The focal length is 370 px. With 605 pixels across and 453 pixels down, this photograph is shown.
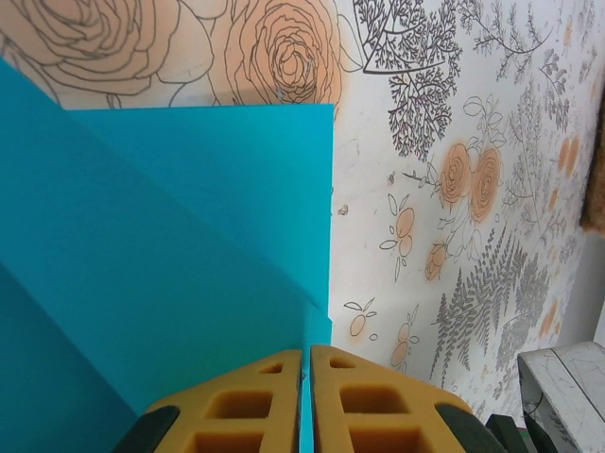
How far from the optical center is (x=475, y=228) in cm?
19.6

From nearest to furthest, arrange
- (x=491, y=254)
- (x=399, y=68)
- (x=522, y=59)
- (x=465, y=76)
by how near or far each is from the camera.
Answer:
(x=399, y=68)
(x=465, y=76)
(x=522, y=59)
(x=491, y=254)

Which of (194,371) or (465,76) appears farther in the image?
(465,76)

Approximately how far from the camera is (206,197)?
0.251 feet

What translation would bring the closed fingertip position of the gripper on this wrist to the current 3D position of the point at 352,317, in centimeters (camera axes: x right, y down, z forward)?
(1.7, -0.4, 3.5)

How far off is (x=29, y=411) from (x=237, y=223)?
0.164 ft

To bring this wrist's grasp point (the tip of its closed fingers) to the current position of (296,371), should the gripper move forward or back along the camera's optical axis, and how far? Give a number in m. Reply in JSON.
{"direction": "back", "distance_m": 0.017}

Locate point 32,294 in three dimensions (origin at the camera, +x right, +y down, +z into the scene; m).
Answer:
(-0.044, 0.011, 0.060)

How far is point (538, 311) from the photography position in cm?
38.5

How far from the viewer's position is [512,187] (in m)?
0.228

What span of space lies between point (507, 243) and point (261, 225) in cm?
21.8

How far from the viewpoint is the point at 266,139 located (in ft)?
0.267

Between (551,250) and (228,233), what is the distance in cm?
38.8

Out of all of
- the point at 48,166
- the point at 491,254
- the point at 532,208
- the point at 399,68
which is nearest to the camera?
the point at 48,166

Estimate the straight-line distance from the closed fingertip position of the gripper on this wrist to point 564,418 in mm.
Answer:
70

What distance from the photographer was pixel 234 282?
8.5 cm

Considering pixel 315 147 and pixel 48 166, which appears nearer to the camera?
pixel 48 166

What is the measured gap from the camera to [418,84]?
126 mm

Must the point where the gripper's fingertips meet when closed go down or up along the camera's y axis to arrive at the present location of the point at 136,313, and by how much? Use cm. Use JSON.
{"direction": "up", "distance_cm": 1.8}

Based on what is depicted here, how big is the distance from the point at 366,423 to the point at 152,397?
0.045m

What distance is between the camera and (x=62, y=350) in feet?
0.215

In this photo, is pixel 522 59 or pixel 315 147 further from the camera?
pixel 522 59

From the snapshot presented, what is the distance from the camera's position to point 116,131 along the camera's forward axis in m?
0.063

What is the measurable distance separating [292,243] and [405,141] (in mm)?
61

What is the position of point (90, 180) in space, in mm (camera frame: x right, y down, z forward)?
(-35, -8, 63)

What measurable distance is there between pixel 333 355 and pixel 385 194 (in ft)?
0.203

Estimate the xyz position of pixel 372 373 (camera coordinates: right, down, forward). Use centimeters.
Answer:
(1.5, 3.0, 7.5)
